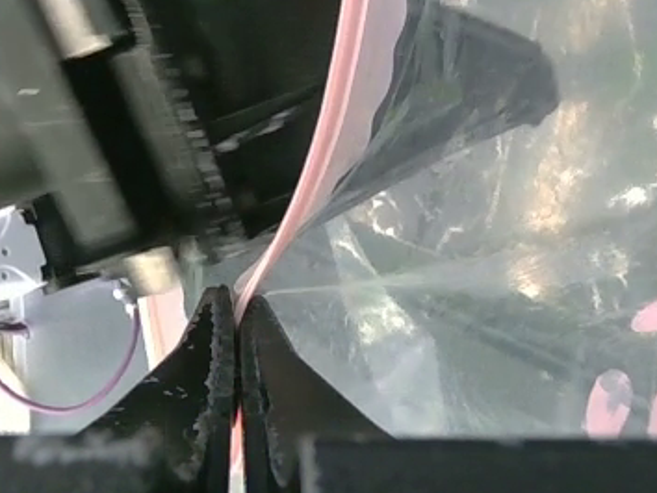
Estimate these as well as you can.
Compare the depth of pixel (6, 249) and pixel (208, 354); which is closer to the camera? pixel (208, 354)
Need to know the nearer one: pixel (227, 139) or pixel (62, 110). pixel (62, 110)
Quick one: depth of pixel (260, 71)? approximately 145 mm
